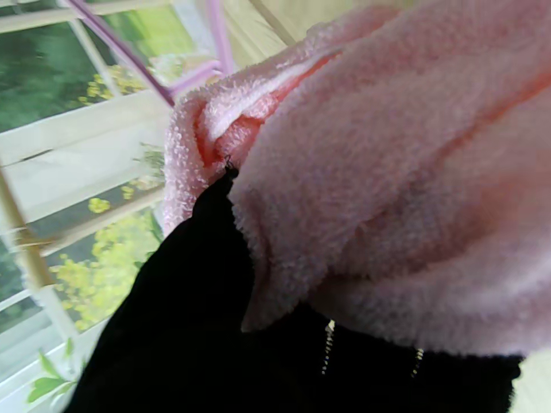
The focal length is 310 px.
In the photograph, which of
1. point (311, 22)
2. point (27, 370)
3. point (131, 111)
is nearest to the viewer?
point (311, 22)

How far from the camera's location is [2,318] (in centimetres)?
41.2

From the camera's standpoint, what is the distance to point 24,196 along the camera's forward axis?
0.459 metres

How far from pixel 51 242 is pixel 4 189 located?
106 mm

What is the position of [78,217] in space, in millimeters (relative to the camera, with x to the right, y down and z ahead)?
(-325, 17, 490)

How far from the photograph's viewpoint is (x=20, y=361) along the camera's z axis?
41.5cm

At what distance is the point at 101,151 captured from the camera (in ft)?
1.680

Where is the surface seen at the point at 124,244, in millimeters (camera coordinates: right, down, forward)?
(-248, 61, 494)

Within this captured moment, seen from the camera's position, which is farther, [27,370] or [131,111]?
[131,111]

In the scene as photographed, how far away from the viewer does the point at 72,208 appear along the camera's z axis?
48.7 cm

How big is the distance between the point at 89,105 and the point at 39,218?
20.6cm

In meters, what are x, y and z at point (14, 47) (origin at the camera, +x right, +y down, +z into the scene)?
(-0.425, -0.258, 0.472)

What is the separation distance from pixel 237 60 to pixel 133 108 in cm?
22.4

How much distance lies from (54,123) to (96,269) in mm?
253

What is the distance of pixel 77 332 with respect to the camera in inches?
17.81

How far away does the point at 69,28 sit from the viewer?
51.6 centimetres

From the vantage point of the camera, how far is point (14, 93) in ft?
1.530

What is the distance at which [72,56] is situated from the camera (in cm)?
51.1

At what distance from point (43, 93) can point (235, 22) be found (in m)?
0.341

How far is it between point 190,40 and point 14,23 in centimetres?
29.3

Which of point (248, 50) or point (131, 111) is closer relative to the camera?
point (248, 50)

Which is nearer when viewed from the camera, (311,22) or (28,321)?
(311,22)

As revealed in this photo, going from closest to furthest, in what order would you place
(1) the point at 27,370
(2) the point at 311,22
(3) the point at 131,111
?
(2) the point at 311,22 < (1) the point at 27,370 < (3) the point at 131,111
